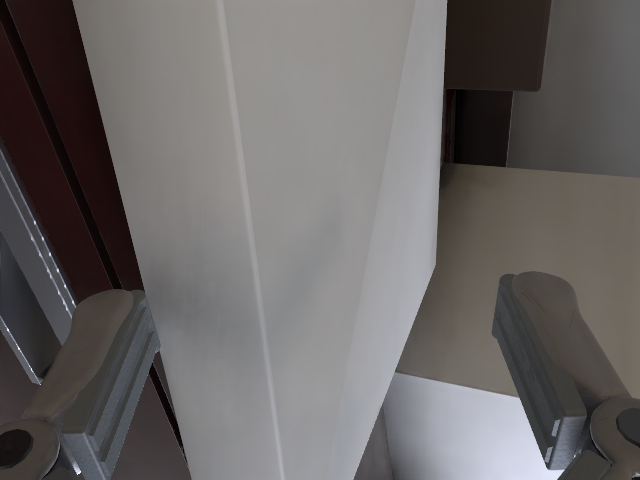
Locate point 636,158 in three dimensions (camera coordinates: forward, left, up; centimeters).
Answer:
(54.9, -30.1, 7.7)

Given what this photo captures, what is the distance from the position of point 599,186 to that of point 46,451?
45.8 centimetres

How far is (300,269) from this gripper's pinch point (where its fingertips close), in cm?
2.1

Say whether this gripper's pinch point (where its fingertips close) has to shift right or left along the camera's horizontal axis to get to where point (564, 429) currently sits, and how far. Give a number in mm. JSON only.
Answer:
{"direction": "right", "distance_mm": 37}

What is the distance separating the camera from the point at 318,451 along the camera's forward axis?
0.170 metres

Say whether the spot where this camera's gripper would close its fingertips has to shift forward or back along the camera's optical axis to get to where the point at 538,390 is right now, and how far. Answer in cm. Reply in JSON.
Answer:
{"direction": "back", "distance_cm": 2.5}

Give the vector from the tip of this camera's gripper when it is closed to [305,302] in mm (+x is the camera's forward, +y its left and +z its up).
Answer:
(25, 4, -2)

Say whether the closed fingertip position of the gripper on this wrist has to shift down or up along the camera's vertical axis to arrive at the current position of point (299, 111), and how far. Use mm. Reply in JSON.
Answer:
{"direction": "up", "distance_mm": 42}

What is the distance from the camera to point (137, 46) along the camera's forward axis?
0.100 m

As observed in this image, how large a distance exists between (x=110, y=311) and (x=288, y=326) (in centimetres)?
4.2

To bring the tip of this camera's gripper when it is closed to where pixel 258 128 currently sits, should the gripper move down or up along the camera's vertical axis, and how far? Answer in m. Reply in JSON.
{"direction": "up", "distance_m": 0.035}

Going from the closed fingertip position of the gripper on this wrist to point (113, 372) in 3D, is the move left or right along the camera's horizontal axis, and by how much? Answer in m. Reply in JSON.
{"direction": "left", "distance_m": 0.036}

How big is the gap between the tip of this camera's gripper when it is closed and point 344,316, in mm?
59

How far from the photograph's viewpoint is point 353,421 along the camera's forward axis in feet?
0.670

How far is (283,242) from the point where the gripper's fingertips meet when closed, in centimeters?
1.7

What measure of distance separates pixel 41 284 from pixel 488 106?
1.480 feet

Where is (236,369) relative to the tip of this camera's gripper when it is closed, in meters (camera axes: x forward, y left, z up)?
(0.012, 0.020, -0.015)

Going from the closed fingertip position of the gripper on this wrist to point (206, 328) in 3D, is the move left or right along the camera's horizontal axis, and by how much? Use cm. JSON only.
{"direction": "left", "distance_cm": 2.6}

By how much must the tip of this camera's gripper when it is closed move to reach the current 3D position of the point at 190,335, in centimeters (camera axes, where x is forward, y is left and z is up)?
(1.2, 3.0, -0.8)

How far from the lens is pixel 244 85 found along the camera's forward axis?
0.102 meters
